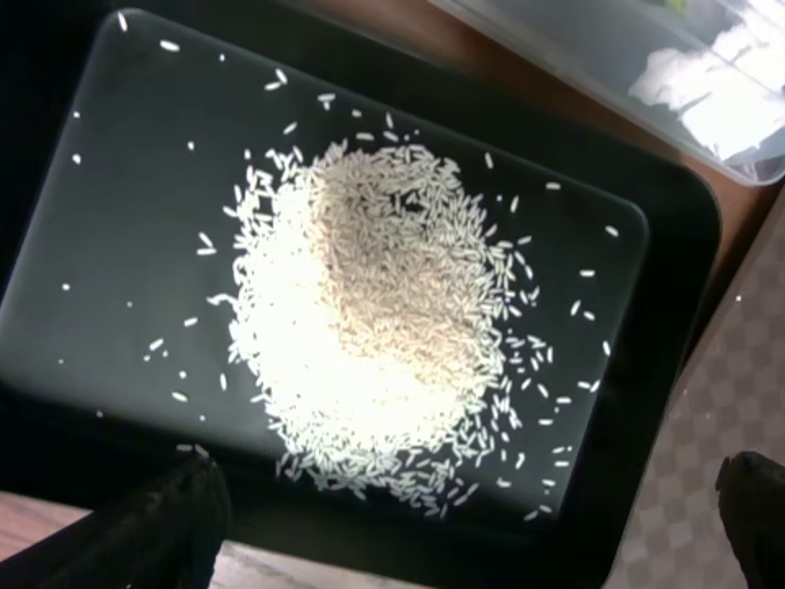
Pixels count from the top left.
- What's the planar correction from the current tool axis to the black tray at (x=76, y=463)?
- 6 inches left / 3 inches down
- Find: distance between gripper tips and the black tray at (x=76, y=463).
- 7 inches
